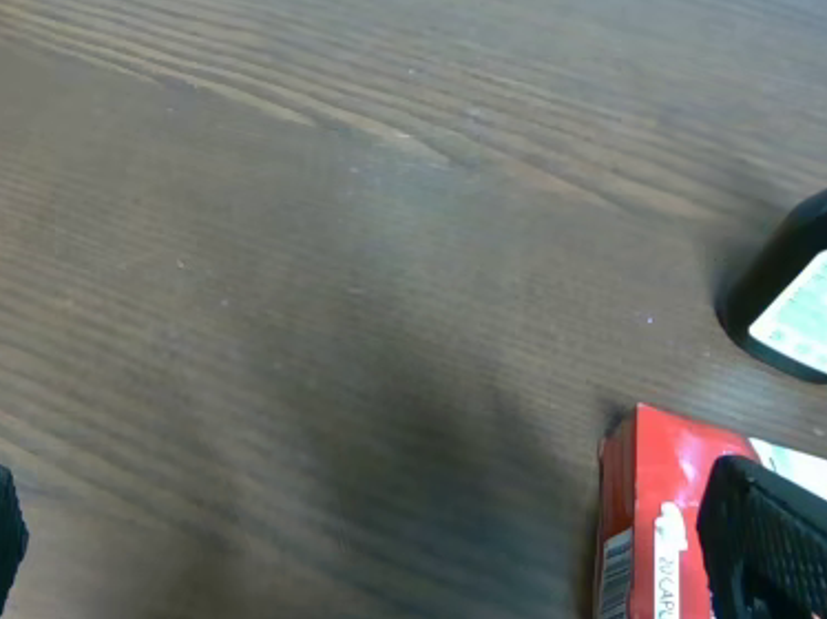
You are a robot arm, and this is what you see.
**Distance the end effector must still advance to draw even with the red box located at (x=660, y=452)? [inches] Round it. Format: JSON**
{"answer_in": 3}

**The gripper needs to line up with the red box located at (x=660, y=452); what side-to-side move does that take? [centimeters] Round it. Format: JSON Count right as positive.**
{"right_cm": 9}

